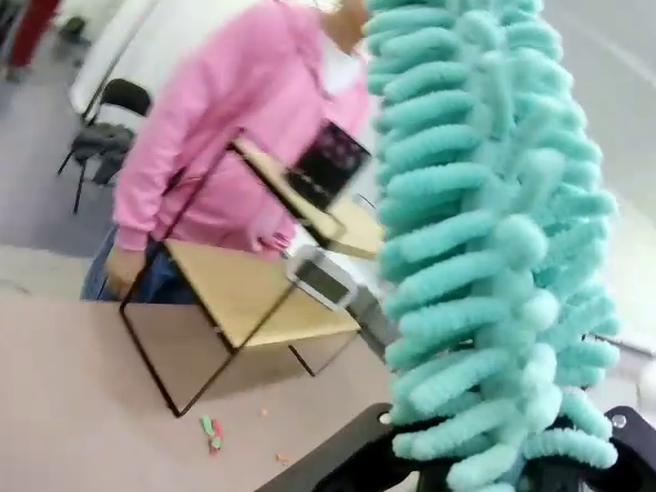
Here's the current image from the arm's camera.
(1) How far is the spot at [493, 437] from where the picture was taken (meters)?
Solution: roughly 0.081 meters
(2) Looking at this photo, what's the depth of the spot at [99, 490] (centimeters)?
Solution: roughly 36.9 centimeters
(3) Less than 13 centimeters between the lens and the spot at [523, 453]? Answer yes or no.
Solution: yes
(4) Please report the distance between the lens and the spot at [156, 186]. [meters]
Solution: roughly 0.660 meters
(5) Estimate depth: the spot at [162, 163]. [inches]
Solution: roughly 25.6 inches
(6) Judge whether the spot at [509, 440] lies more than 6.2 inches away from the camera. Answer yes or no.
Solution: no
